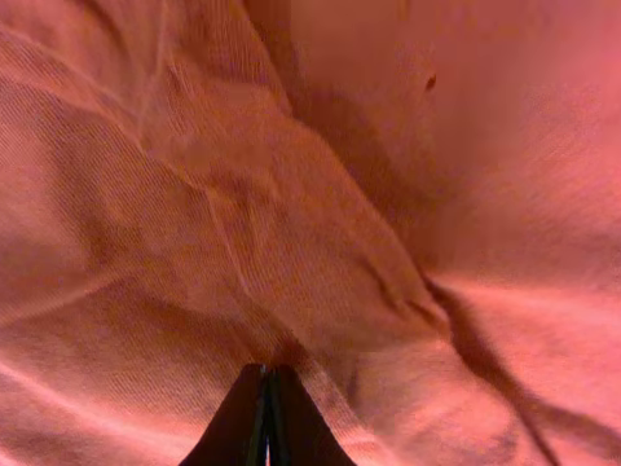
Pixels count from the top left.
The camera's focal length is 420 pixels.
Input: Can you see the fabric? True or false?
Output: True.
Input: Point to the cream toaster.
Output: I don't see the cream toaster anywhere in the frame.
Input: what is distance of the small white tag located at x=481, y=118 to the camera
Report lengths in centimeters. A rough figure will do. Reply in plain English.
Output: I can't answer that: there isn't a small white tag in the photo.
